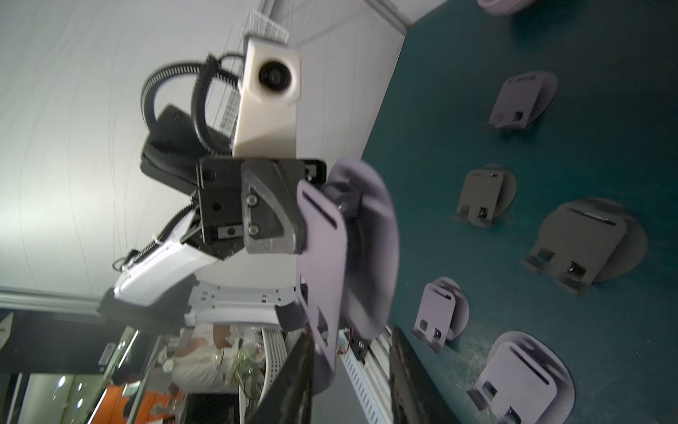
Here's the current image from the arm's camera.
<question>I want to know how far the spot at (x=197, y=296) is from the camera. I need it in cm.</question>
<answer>42.1 centimetres</answer>
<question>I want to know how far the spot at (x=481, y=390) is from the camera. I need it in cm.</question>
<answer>28.7 centimetres</answer>
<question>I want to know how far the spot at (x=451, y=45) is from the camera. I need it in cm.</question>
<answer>55.6 centimetres</answer>
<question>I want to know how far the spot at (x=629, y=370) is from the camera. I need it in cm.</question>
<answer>21.3 centimetres</answer>
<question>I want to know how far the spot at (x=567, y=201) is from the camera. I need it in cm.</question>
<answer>28.6 centimetres</answer>
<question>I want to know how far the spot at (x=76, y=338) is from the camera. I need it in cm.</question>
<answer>67.2 centimetres</answer>
